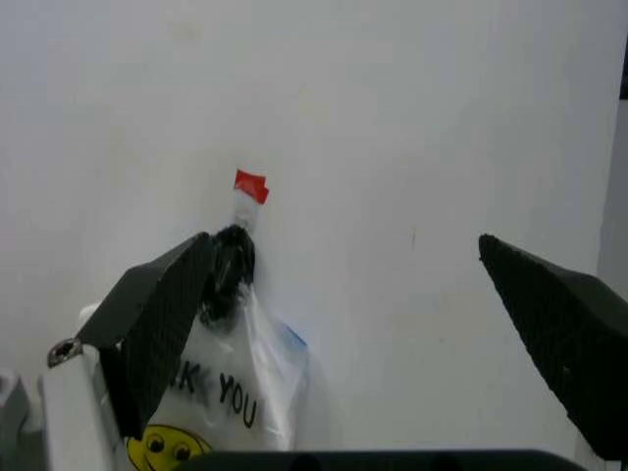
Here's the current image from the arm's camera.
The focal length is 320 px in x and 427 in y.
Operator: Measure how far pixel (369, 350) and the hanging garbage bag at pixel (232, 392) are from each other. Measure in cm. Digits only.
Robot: 19.7
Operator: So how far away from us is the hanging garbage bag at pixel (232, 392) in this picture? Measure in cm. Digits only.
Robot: 43.8
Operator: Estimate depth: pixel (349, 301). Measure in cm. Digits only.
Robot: 46.7
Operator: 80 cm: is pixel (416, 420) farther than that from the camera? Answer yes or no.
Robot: No.
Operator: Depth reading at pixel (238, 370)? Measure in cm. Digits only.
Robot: 43.9
